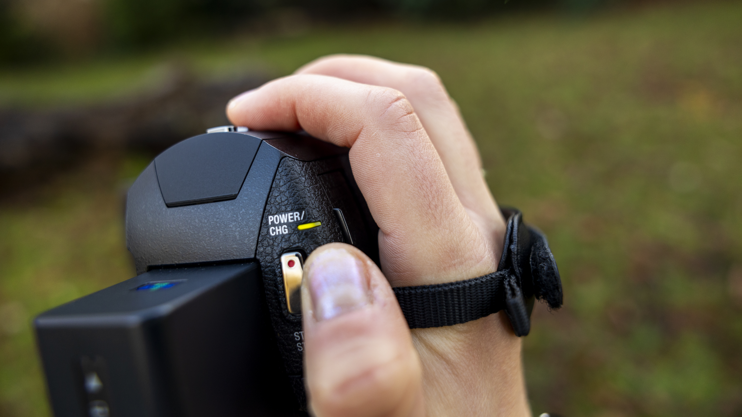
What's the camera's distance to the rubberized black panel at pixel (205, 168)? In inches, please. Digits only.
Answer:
8.9
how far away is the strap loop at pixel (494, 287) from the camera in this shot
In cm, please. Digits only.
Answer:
23.0
